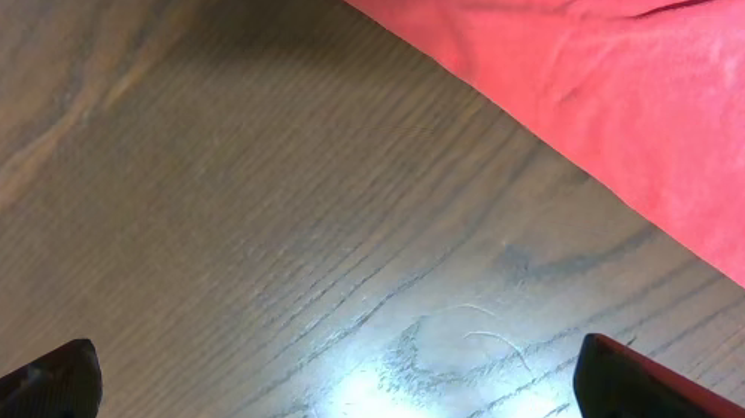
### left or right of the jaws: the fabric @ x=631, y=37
The answer is right.

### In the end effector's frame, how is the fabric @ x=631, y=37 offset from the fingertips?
You'd move 5.1 in right, 1.9 in up and 5.9 in forward.

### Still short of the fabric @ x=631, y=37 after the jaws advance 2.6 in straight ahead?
yes

